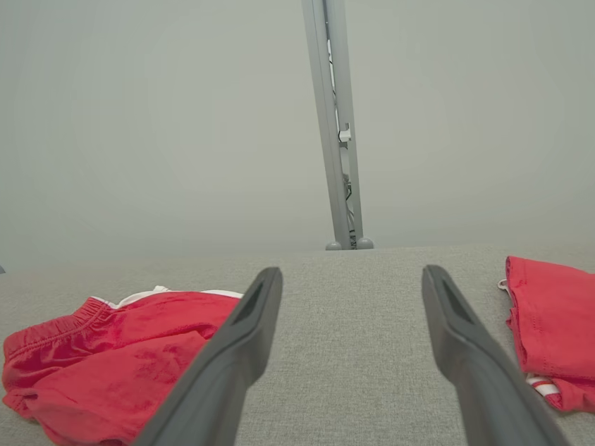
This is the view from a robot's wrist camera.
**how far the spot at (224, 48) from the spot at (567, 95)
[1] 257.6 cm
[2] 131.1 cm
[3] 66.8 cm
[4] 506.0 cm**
[3]

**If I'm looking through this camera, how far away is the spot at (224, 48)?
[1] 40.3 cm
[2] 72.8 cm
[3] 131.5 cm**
[2]

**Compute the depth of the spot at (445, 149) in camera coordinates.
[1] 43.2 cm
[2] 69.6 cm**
[2]

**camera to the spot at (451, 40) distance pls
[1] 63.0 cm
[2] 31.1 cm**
[1]

